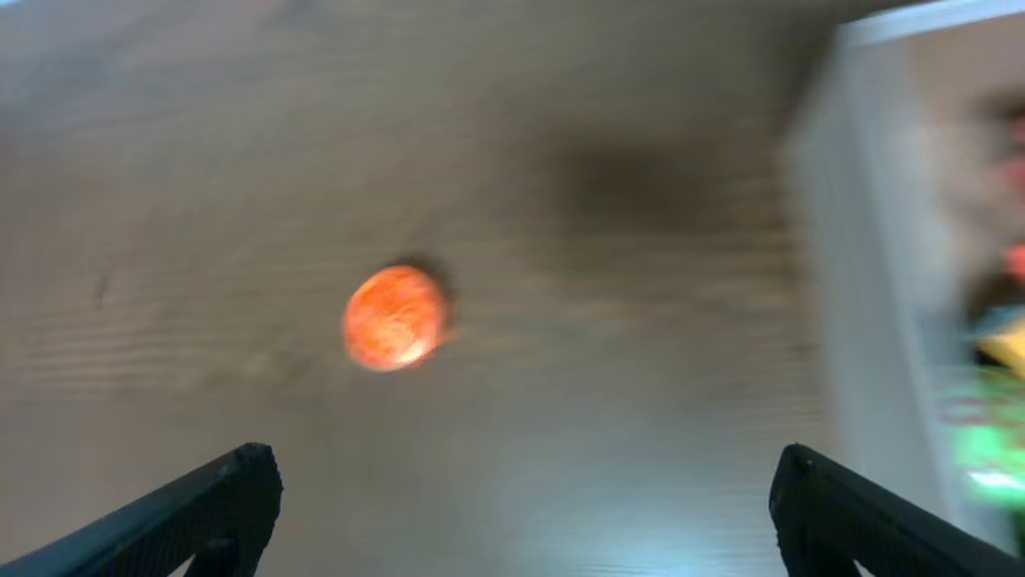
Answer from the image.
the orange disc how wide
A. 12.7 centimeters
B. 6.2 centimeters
B.
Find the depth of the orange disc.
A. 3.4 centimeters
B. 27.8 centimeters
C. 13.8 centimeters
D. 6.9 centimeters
B.
